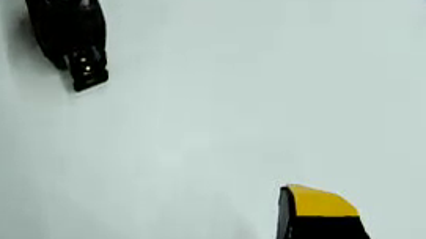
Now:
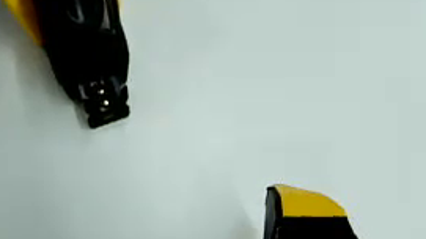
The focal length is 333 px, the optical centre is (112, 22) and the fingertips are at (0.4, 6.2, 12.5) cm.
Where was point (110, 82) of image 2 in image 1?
[91, 51]
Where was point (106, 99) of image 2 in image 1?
[87, 66]
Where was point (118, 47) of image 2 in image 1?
[97, 22]
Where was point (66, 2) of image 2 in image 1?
out of view
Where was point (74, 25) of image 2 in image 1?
[59, 1]
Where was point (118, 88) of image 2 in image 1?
[98, 56]
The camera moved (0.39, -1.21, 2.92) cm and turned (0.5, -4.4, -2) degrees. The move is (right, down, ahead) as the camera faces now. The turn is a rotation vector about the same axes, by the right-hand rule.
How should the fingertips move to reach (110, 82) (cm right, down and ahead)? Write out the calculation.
In image 1: (91, 51)
Lens distortion: small
Without the rotation = (91, 51) rotated by (-0.5, 4.4, 2) degrees = (116, 54)
Disparity in y = 54 - 82 = -28 px
Pixels from centre = 54 - 22 = 32 px
Depth = (focal length * move down - pixels from centre * move ahead) / disparity = (333 * (-1.21) - 32 * 2.92) / (-28) = (-402.93 - 93.44) / (-28) = -496.37 / (-28) = 17.7 cm
Right of the camera = (x - centre x) * depth / focal length = (110 - 112) * 17.7 / 333 = -0.1 cm
Down from the camera = (y - centre y) * depth / focal length = (82 - 22) * 17.7 / 333 = 3.2 cm
Offset = (right, down, depth) - fingertips = (-0.1, 3.2, 17.7) - (0.4, 6.2, 12.5) = (-0.5, -3.0, 5.2) cm
Between the fingers? no
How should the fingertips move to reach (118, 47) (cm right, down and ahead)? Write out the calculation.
In image 1: (97, 22)
Lens distortion: small
Without the rotation = (97, 22) rotated by (-0.5, 4.4, 2) degrees = (123, 25)
Disparity in y = 25 - 47 = -22 px
Pixels from centre = 25 - 22 = 3 px
Depth = (focal length * move down - pixels from centre * move ahead) / disparity = (333 * (-1.21) - 3 * 2.92) / (-22) = (-402.93 - 8.76) / (-22) = -411.69 / (-22) = 18.7 cm
Right of the camera = (x - centre x) * depth / focal length = (118 - 112) * 18.7 / 333 = 0.3 cm
Down from the camera = (y - centre y) * depth / focal length = (47 - 22) * 18.7 / 333 = 1.4 cm
Offset = (right, down, depth) - fingertips = (0.3, 1.4, 18.7) - (0.4, 6.2, 12.5) = (-0.1, -4.8, 6.2) cm
Between the fingers? no
